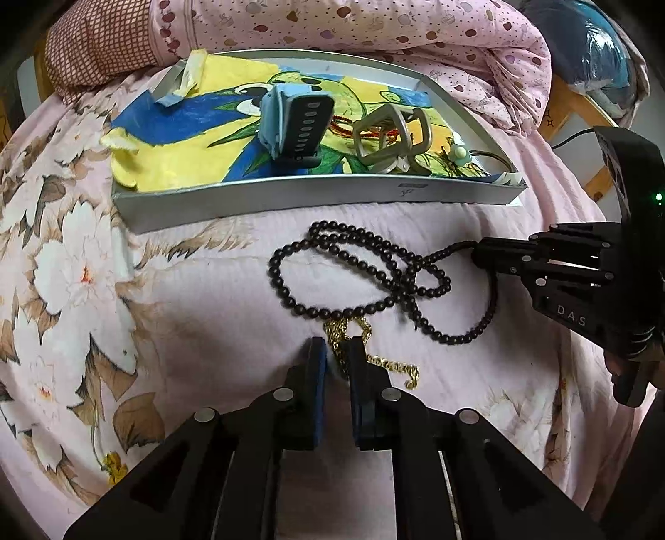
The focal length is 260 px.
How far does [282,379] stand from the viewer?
4.20 inches

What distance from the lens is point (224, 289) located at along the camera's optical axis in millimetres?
117

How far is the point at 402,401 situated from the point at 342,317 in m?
0.060

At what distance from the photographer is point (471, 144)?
0.254m

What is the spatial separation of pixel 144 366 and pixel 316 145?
13.4cm

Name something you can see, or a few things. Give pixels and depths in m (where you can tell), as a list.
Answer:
- pink bed sheet (216, 316): 0.111 m
- tray (291, 195): 0.138 m
- gold chain (353, 332)

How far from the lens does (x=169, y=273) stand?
0.114m

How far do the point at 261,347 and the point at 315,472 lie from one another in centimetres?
6.4

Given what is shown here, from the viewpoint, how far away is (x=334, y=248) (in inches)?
5.61

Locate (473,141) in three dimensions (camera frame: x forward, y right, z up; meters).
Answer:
(0.250, 0.174, 0.173)

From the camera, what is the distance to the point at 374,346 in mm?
126

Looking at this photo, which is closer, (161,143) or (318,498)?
(318,498)

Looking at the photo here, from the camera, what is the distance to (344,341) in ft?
0.396

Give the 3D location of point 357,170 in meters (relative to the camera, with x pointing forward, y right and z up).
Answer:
(0.181, 0.018, 0.083)

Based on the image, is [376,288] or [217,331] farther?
[376,288]

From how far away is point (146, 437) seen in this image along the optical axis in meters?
0.071

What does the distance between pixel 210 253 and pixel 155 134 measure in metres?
0.130

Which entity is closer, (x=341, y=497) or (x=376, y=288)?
(x=341, y=497)
